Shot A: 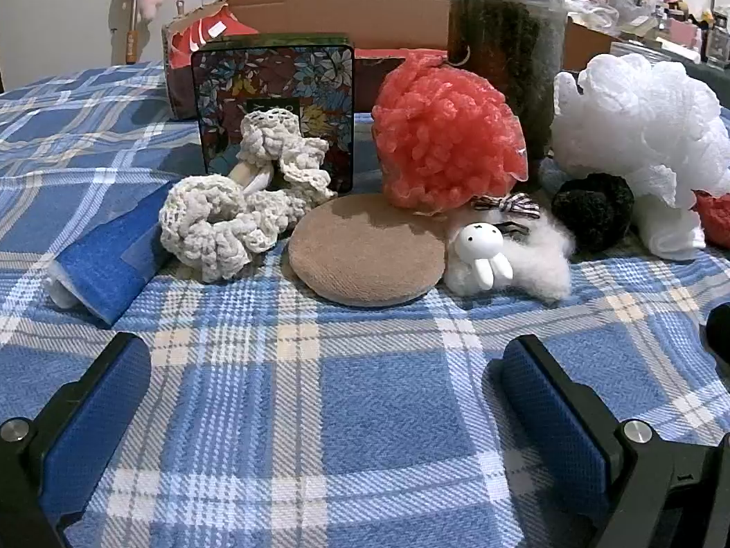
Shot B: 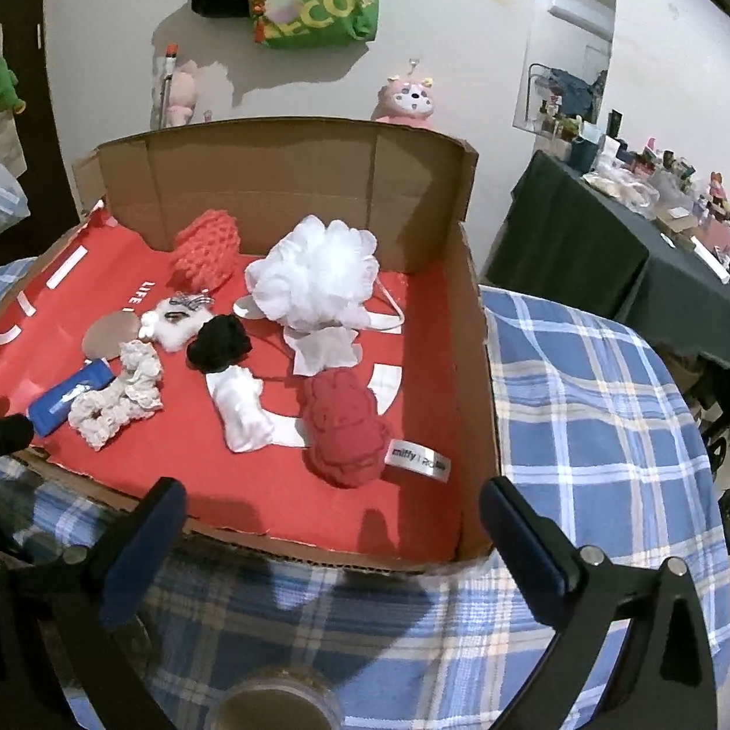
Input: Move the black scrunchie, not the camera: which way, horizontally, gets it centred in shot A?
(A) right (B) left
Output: (B)
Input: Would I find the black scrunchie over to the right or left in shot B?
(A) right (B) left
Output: (B)
